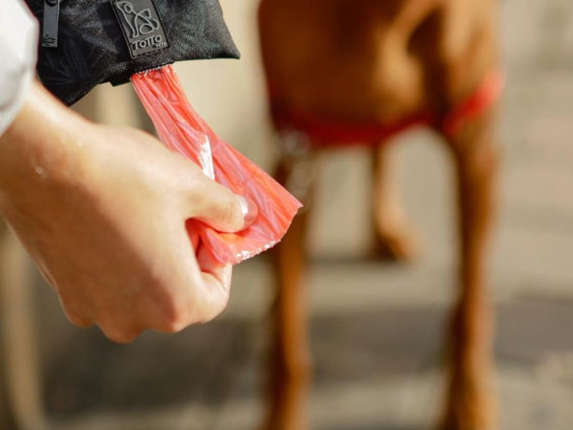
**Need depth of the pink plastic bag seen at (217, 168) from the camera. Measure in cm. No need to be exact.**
64

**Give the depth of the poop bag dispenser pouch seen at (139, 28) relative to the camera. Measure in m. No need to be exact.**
0.62

